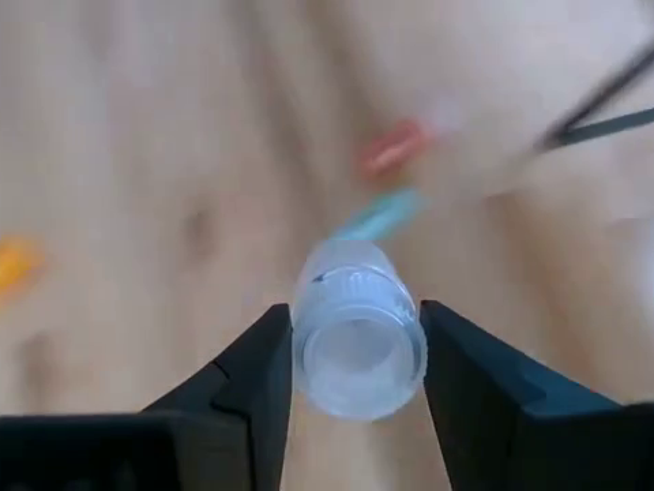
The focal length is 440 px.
Let me know the depth of the surface at (620, 412).
Options: 1.7 in | 3.8 in | 0.8 in
1.7 in

Let me know the depth of the surface at (361, 162).
Options: 23.8 in | 12.2 in
12.2 in

Let me know the depth of the surface at (514, 367).
Options: 5.6 in | 11.0 in | 2.8 in
2.8 in

Let me know the depth of the surface at (636, 239).
Options: 13.0 in | 24.6 in | 6.8 in | 46.6 in
13.0 in

Let me know the depth of the surface at (66, 293).
Options: 9.9 in | 33.2 in | 18.1 in
9.9 in

Let me know the depth of the surface at (181, 188).
Options: 7.6 in | 23.7 in | 11.1 in | 16.2 in
11.1 in

Find the distance between the surface at (556, 71) and the camera.
Options: 24.8 in | 42.6 in | 14.4 in
14.4 in

